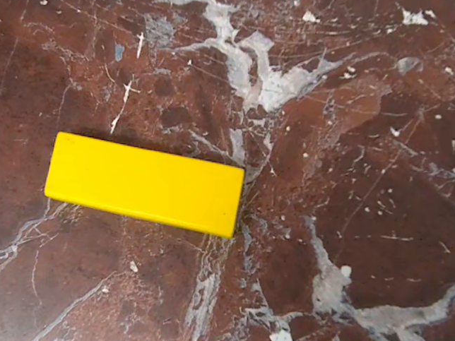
[INFO] the long yellow block located at (178, 190) end-to-end length: 9.0 cm
[INFO] measured depth of the long yellow block located at (178, 190): 21.9 cm
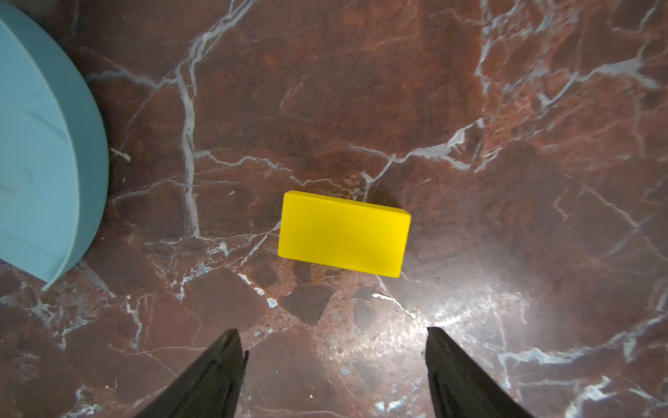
[INFO] the short yellow block end-to-end length: 6.0 cm
[INFO] measured depth of the short yellow block: 11.2 cm
